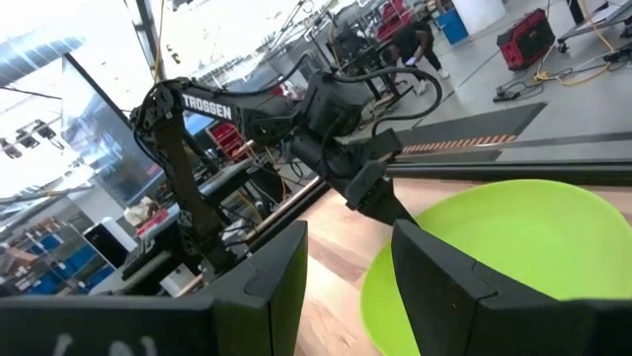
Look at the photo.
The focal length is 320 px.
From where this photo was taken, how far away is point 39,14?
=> About 2.66 m.
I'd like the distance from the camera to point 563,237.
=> About 0.30 m.
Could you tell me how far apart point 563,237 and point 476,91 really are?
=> About 3.26 m.
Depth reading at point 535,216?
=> About 0.34 m.
